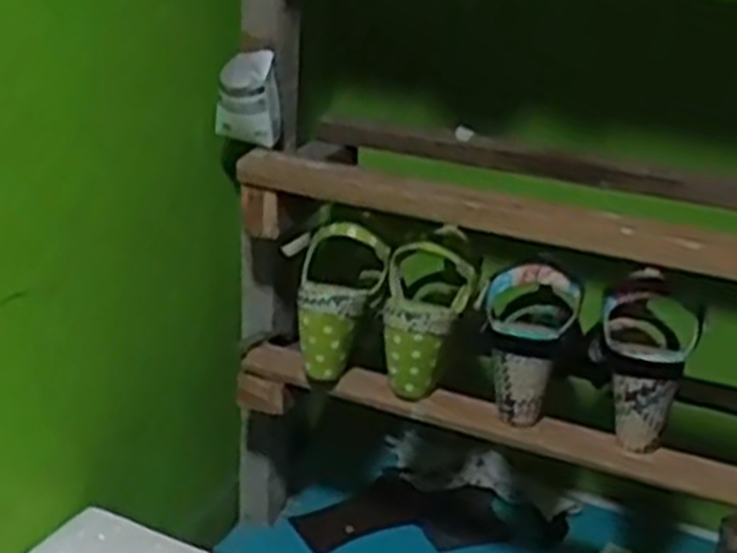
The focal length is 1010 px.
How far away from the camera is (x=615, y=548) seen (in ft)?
3.75

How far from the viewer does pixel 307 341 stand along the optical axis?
92.0 centimetres

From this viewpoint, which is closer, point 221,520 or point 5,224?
point 5,224

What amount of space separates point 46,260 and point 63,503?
0.23m

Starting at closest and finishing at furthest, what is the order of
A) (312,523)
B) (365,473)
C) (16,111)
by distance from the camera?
1. (16,111)
2. (312,523)
3. (365,473)

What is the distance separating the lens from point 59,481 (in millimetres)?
888

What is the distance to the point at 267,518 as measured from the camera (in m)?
1.13

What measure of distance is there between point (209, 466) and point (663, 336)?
490 mm

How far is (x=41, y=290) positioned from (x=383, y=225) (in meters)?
0.30

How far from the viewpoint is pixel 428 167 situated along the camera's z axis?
1.02m

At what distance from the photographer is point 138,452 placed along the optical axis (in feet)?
3.30

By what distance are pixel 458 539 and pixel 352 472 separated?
15.4cm

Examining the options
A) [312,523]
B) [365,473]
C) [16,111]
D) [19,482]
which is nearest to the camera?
[16,111]

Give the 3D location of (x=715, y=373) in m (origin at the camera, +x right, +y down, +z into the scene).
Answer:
(0.342, 0.096, 1.015)

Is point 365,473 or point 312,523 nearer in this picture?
point 312,523

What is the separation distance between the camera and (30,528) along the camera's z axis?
851 mm

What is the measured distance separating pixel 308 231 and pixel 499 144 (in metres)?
0.21

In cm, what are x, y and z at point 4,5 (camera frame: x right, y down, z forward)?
(-25.5, -18.9, 70.1)

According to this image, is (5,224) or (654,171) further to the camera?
(654,171)

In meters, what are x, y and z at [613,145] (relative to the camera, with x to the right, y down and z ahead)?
(0.238, -0.127, 0.994)

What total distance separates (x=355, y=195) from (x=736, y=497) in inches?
15.88

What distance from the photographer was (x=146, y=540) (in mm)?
861

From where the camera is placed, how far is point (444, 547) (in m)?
1.14
